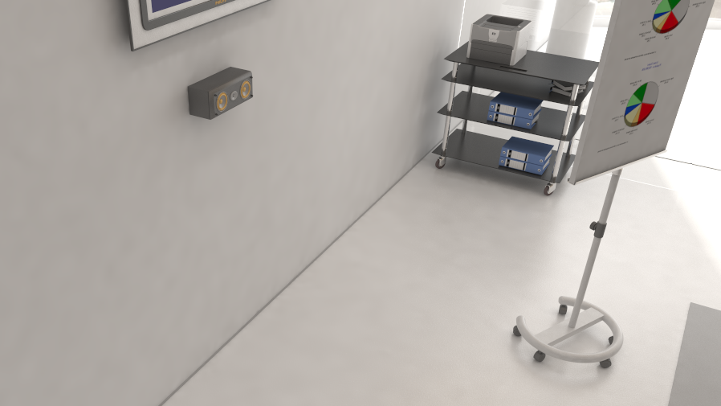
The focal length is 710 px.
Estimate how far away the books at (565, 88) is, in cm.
499.5
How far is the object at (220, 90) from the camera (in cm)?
295.3
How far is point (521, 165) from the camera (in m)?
5.29
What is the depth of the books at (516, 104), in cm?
517.6
